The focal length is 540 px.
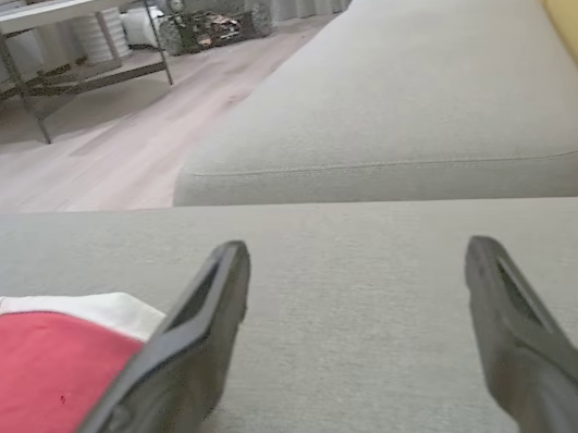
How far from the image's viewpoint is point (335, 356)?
28.4 cm

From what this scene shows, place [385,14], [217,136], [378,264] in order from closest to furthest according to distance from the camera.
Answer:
[378,264] → [217,136] → [385,14]

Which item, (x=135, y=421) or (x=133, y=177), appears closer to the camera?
(x=135, y=421)

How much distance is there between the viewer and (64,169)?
1873 millimetres

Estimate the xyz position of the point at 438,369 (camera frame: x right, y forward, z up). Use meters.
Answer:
(0.073, 0.259, -0.075)

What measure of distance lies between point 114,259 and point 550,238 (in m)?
0.329

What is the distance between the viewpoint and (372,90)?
73.3 cm

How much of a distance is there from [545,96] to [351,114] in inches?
9.72

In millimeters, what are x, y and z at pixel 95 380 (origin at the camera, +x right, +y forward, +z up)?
(-78, 229, -67)

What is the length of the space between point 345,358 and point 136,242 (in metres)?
0.253

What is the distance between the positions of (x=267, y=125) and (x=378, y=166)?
7.33 inches

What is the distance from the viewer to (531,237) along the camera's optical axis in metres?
0.348

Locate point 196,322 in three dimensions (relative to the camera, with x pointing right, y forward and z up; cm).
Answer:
(-1.5, 9.1, -1.8)

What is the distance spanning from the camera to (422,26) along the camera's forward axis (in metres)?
1.015

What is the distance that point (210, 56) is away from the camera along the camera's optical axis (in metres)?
3.097

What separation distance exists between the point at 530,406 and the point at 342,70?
0.814m

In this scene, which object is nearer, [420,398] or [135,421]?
[135,421]

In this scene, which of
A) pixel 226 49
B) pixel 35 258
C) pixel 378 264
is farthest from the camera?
pixel 226 49

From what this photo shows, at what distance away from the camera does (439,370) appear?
259 mm

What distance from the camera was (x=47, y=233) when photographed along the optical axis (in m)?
0.540

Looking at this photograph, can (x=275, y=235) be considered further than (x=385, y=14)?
No

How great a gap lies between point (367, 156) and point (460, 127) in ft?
0.374

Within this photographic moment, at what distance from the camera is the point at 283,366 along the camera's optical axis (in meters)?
0.288
